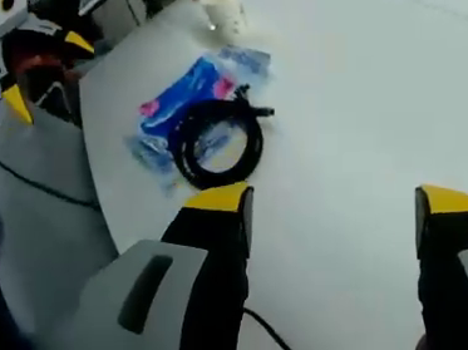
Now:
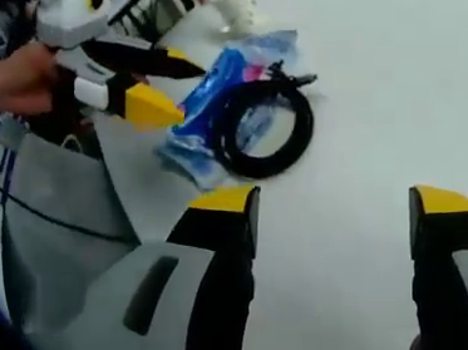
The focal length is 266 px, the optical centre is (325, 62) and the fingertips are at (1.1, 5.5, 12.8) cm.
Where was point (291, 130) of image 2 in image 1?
[242, 152]
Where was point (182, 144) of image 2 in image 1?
[148, 143]
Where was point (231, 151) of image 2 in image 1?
[188, 158]
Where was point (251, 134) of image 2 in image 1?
[208, 147]
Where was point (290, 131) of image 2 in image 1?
[241, 152]
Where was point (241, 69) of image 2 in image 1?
[213, 82]
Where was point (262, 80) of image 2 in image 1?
[227, 101]
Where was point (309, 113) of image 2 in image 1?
[259, 140]
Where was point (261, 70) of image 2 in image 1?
[230, 88]
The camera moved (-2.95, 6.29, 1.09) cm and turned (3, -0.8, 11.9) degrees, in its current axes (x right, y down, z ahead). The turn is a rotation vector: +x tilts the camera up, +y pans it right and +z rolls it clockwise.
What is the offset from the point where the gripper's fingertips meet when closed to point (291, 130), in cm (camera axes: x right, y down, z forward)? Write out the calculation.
Match in image 1: (242, 152)
Lens distortion: too large to triangulate
Depth: about 23.8 cm
Right of the camera: about -3.1 cm
Down from the camera: about 6.3 cm
From the fingertips = (right, down, depth) - fingertips = (-3.1, 6.3, 23.8) - (1.1, 5.5, 12.8) = (-4.2, 0.8, 11.0) cm
Between the fingers? no
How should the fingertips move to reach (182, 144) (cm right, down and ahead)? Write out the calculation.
Match in image 1: (148, 143)
Lens distortion: too large to triangulate
Depth: about 23.6 cm
Right of the camera: about -14.8 cm
Down from the camera: about 8.5 cm
From the fingertips = (right, down, depth) - fingertips = (-14.8, 8.5, 23.6) - (1.1, 5.5, 12.8) = (-15.9, 3.0, 10.8) cm
Between the fingers? no
